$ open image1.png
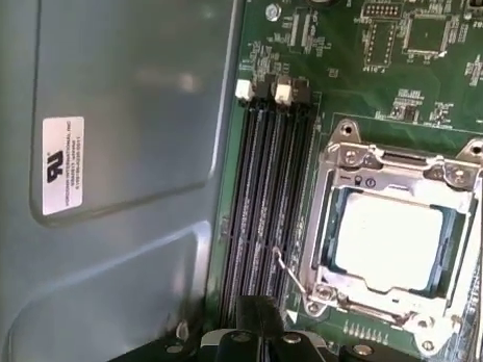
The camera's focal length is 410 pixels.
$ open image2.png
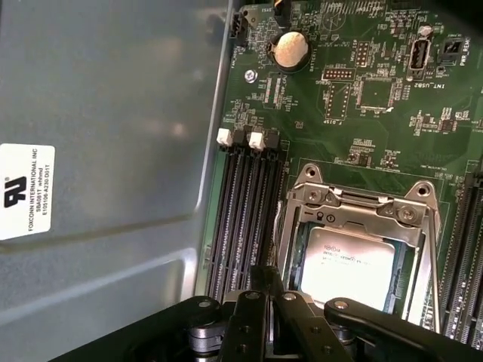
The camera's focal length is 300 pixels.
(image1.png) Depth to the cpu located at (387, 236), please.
The camera is 190mm from the cpu located at (387, 236).
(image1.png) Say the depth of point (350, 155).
194mm, roughly.
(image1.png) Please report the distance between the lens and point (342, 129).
Looks like 200mm.
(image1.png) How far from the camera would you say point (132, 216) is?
Roughly 165mm.
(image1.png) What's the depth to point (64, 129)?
Roughly 124mm from the viewpoint.
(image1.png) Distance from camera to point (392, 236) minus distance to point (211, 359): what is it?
Point (392, 236) is 77mm farther back.
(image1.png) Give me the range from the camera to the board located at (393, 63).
The board located at (393, 63) sits about 187mm away.
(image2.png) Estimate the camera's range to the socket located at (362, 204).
It's 149mm away.
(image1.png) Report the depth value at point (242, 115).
Roughly 215mm from the viewpoint.
